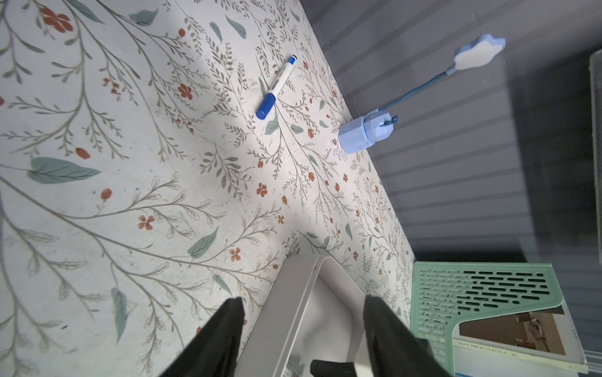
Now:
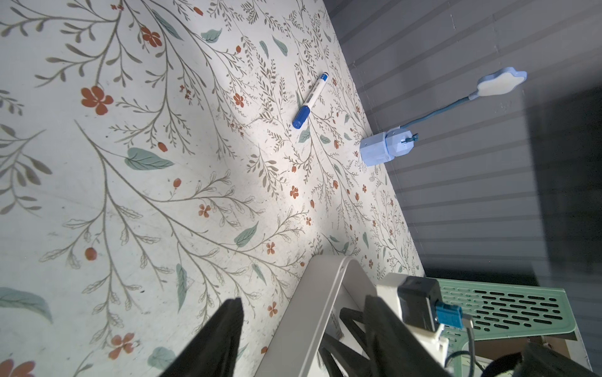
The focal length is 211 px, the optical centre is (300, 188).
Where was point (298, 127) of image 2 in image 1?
[263, 118]
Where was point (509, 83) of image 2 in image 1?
[486, 52]
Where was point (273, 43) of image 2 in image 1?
[228, 24]
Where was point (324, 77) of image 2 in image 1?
[292, 61]
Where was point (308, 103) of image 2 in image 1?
[272, 90]
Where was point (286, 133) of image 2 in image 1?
[248, 125]
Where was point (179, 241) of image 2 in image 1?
[114, 261]
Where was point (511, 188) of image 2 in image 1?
[496, 166]
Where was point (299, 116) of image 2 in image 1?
[263, 105]
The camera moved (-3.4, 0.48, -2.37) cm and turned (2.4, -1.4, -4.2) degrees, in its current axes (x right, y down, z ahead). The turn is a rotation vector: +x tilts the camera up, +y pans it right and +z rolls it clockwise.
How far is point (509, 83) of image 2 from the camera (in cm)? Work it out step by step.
In image 1: (486, 52)
Lens distortion: small, but non-square pixels can throw off triangulation
Depth by eye ≈ 27.6 cm
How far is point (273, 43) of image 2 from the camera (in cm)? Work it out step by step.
In image 1: (228, 24)
Lens distortion: small, but non-square pixels can throw off triangulation
Depth by eye ≈ 30.8 cm
